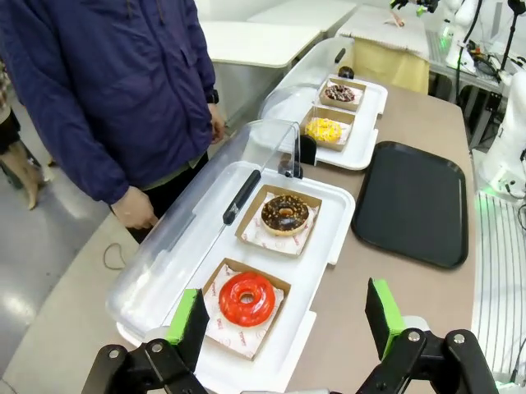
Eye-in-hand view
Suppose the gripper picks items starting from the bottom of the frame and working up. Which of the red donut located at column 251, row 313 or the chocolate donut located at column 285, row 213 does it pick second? The chocolate donut.
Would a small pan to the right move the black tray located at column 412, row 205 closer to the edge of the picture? No.
